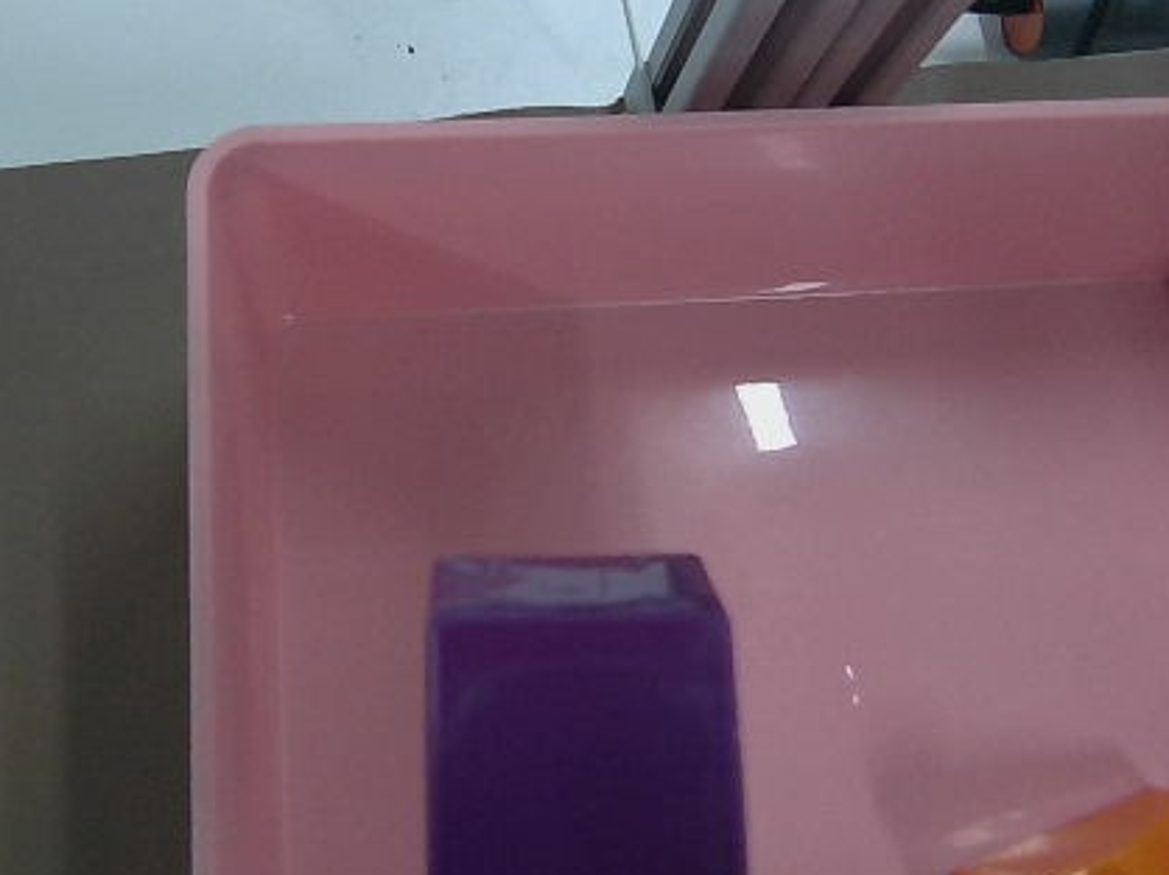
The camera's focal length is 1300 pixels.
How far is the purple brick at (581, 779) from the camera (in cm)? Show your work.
Real span ≈ 3.1 cm
Edges: (432, 781), (739, 777)
Span in pixels = sqrt((739 - 432)^2 + (781 - 777)^2) = 307 px
Depth = focal length * real span / span in pixels = 1300 * 3.1 / 307 = 13.1 cm
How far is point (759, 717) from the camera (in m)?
0.344
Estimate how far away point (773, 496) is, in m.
0.362
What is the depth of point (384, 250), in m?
0.325
